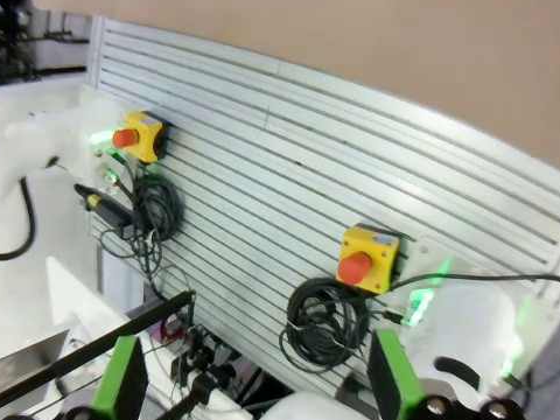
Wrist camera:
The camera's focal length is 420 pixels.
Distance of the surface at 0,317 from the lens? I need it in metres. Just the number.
1.905
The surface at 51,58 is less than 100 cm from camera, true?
no
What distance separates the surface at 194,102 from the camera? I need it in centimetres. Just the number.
75.3
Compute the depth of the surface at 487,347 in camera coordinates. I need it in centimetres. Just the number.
44.5
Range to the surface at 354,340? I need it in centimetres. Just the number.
66.7
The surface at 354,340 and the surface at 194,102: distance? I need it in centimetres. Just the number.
50.4
